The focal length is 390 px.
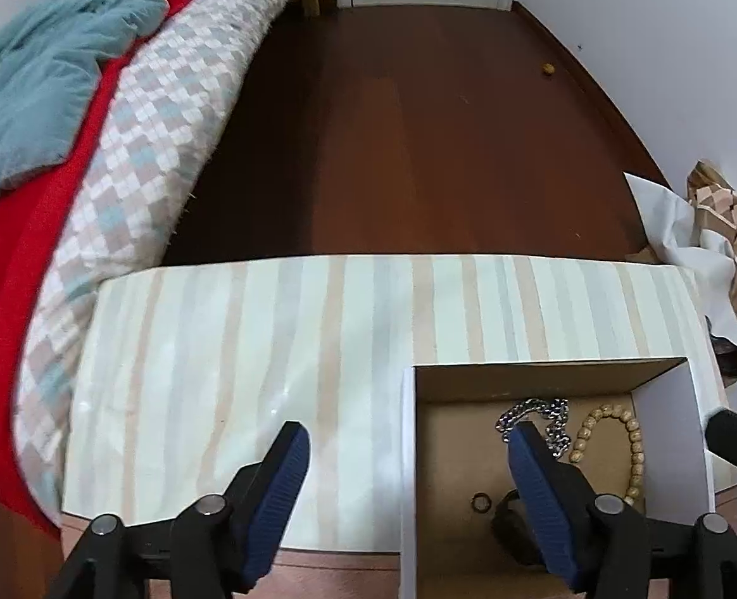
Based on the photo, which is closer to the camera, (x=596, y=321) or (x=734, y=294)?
(x=596, y=321)

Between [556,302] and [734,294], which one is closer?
[556,302]

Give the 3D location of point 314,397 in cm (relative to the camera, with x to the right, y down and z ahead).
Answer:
(-3.6, 6.4, 24.9)

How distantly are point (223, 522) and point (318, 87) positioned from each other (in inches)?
54.85

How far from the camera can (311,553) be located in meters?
0.203

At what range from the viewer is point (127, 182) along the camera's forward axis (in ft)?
1.175

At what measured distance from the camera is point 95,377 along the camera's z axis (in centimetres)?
26.5

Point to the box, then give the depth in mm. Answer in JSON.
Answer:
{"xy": [408, 466], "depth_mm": 163}

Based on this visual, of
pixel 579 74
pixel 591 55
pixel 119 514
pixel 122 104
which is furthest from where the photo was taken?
pixel 579 74

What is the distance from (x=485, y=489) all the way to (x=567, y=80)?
5.264 ft

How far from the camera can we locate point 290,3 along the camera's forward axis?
157.4 cm

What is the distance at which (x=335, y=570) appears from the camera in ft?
0.647

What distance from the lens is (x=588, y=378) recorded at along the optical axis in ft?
0.670

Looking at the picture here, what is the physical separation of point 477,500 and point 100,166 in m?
0.500

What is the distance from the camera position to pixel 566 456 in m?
0.220

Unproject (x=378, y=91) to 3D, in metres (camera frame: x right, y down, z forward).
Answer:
(0.021, -0.700, 1.175)

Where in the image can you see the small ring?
(480, 502)

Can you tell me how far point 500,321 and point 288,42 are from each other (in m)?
1.711

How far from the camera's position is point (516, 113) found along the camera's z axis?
110.6 centimetres
